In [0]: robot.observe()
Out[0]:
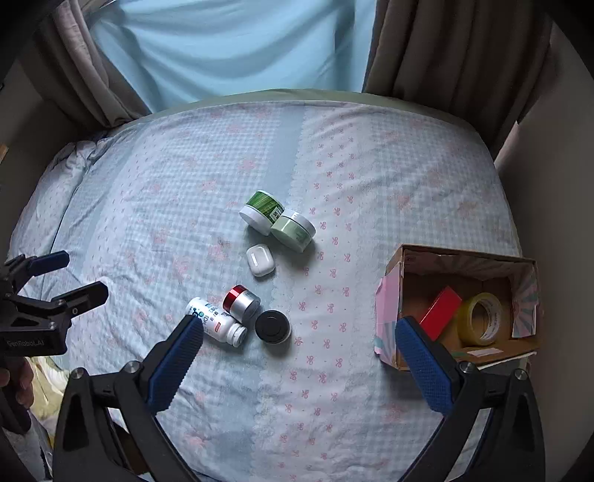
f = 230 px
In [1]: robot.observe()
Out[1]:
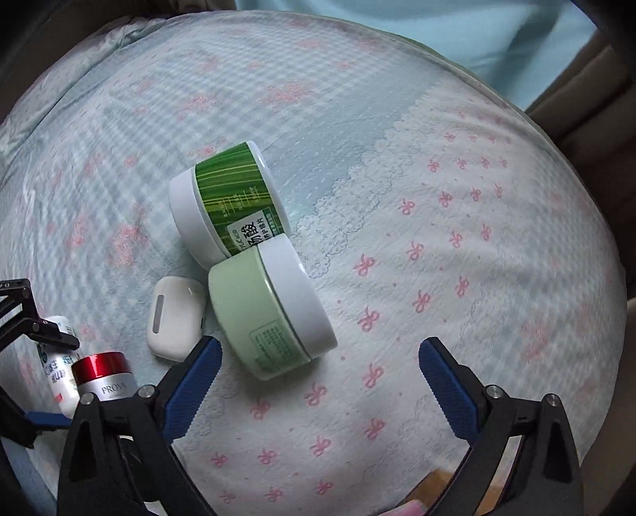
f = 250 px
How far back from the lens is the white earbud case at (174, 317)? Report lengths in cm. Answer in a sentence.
The white earbud case at (174, 317) sits about 13.9 centimeters away.
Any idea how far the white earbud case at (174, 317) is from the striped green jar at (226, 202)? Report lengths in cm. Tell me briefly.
About 8.5 centimeters, straight-line.
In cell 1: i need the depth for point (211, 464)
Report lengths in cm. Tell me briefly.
Looks like 12.6 centimeters.
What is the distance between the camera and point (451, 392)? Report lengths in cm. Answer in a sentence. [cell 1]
The camera is 7.5 centimeters from point (451, 392).
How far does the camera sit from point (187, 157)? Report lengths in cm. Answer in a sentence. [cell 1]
Its depth is about 18.5 centimeters.
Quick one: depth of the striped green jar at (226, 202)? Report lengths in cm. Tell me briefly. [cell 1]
About 11.2 centimeters.
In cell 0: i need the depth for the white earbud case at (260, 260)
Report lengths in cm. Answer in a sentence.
It's roughly 40.1 centimeters from the lens.
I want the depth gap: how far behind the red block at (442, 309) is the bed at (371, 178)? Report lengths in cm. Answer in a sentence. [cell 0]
That's about 14.3 centimeters.
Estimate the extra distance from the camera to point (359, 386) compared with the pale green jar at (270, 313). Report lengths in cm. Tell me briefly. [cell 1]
Around 4.9 centimeters, I think.
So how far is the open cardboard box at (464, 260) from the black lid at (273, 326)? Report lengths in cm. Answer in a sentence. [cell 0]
They're about 32.5 centimeters apart.
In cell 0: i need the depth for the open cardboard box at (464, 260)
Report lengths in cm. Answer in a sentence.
The depth is 29.6 centimeters.
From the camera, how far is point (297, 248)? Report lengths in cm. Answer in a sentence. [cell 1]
The depth is 16.9 centimeters.
